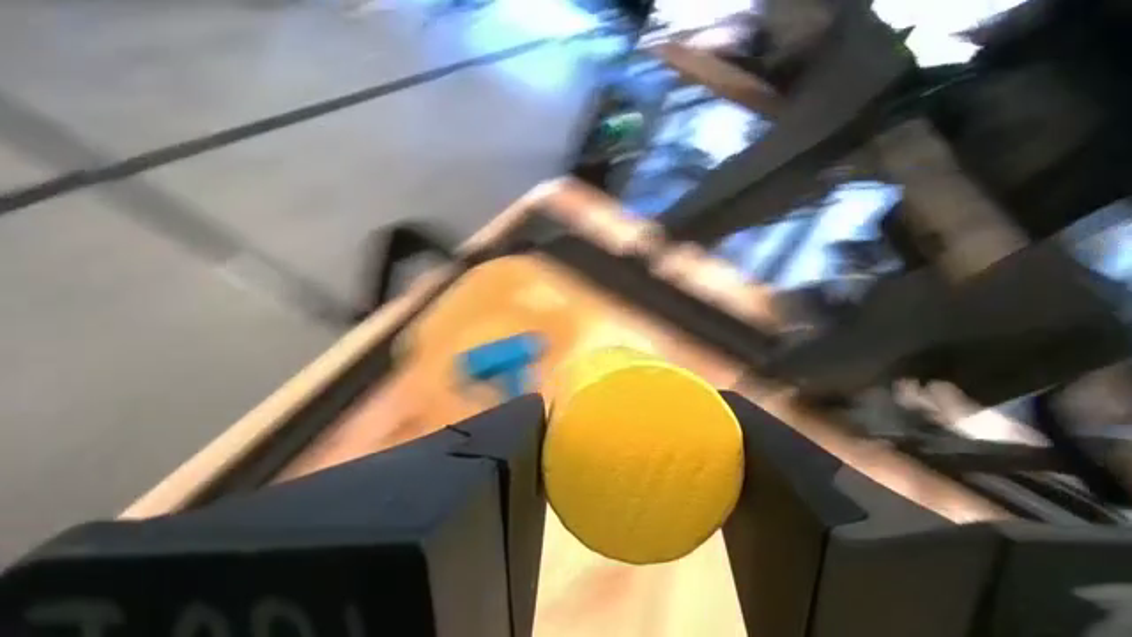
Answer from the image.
**The yellow block is how far from the camera in cm? Format: JSON**
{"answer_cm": 8.3}

**Quick check: width of the yellow block in cm? Format: JSON**
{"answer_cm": 2.9}

